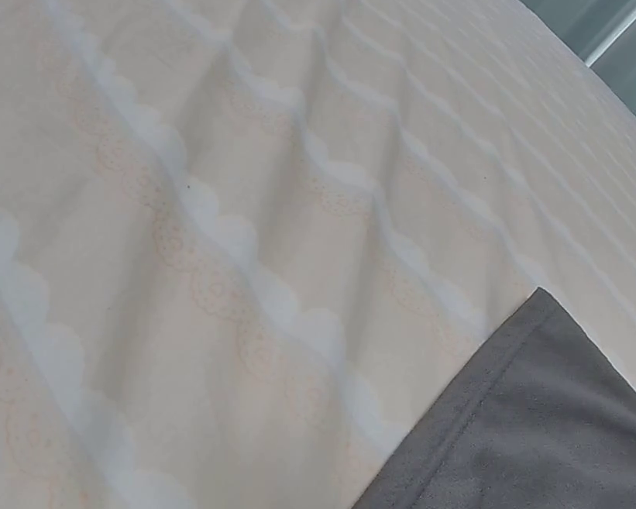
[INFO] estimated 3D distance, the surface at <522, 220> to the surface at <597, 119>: 475 millimeters
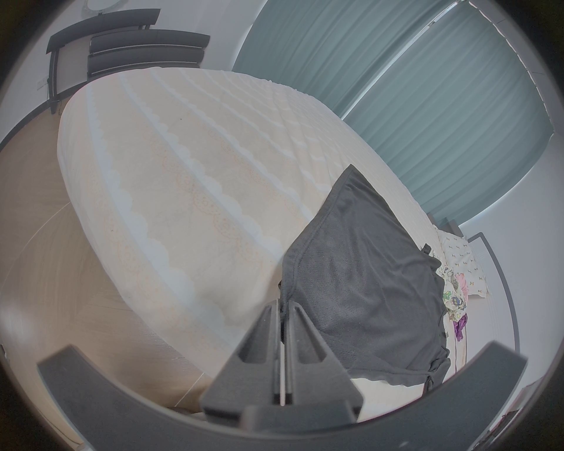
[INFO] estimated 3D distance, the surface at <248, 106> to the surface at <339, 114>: 1448 millimeters
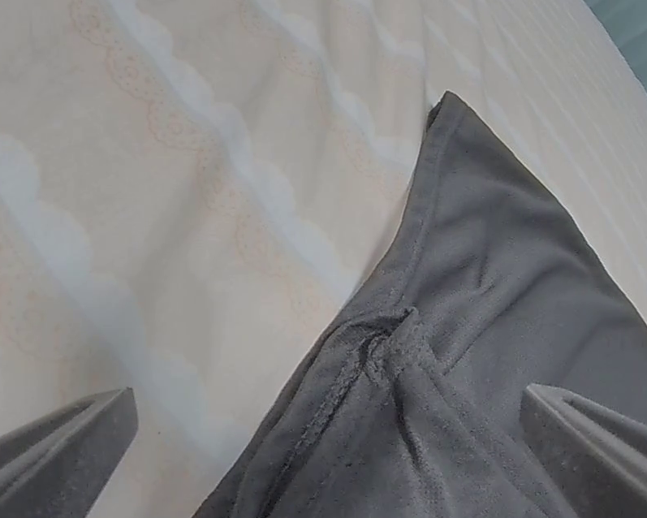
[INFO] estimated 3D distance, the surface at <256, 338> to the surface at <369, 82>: 156 millimeters
